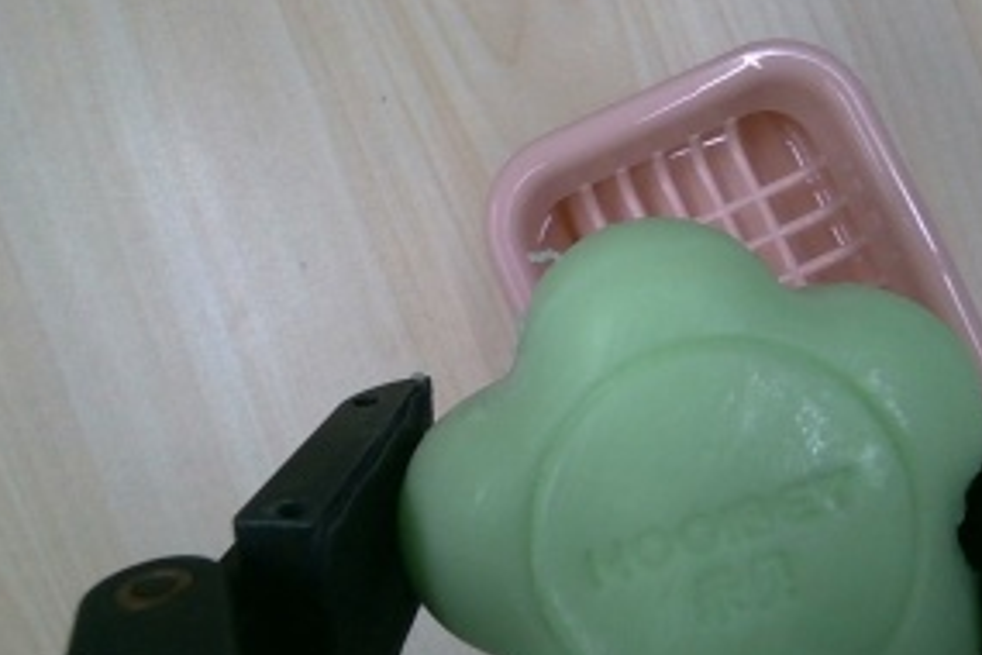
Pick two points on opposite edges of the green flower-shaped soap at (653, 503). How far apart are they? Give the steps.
Actual size ≈ 5.8 cm
Edges: (404, 503), (963, 503)
Size in the image = 963 − 404 = 559 px
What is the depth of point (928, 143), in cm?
18.3
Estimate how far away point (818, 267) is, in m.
0.16
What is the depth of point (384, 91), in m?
0.18
